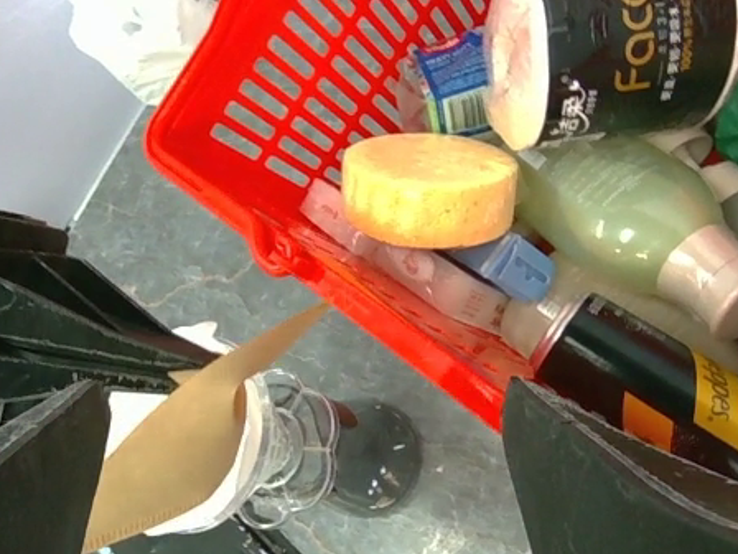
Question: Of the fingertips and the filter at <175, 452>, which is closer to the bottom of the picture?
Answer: the filter at <175, 452>

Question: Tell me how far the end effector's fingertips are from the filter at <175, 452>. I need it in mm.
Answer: 88 millimeters

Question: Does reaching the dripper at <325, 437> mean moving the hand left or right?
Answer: right

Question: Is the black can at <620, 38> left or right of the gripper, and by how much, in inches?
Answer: right: 6.2 inches

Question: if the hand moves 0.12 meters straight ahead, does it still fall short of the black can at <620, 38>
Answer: yes

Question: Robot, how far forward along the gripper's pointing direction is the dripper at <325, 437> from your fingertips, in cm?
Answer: 13.1 centimeters

